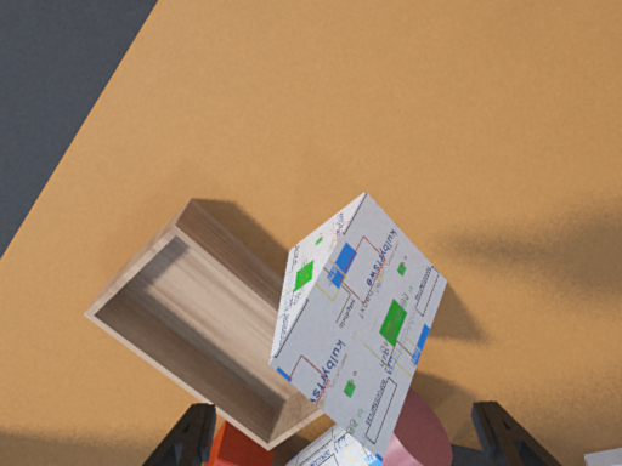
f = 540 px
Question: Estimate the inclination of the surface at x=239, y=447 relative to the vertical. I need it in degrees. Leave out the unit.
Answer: 0

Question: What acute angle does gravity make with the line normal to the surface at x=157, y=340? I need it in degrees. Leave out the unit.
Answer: 90

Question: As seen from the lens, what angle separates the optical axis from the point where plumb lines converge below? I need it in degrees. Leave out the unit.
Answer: 28

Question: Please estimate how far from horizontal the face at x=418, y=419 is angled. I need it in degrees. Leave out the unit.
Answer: 90

